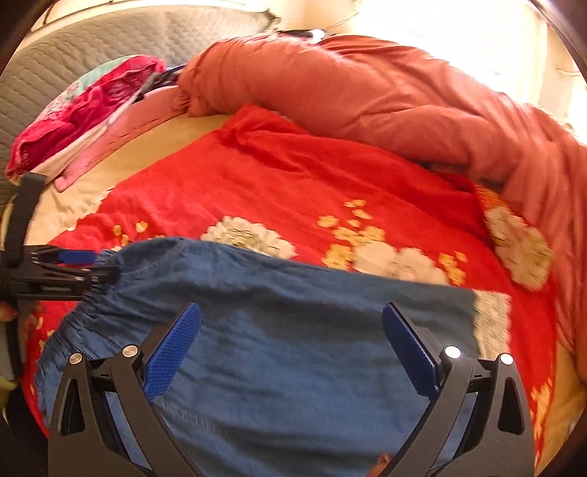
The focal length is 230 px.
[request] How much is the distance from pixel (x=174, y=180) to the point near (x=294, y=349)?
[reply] 30.2 cm
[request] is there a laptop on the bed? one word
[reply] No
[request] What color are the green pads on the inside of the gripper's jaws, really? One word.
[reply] Blue
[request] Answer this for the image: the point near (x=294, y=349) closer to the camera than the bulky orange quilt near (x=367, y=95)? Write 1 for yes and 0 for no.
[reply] 1
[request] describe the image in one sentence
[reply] A black gripper with blue pads is held over a dark blue cloth on a bed with a red floral blanket and a puffy coral-orange quilt.
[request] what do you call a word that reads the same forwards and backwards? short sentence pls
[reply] It's called a palindrome.
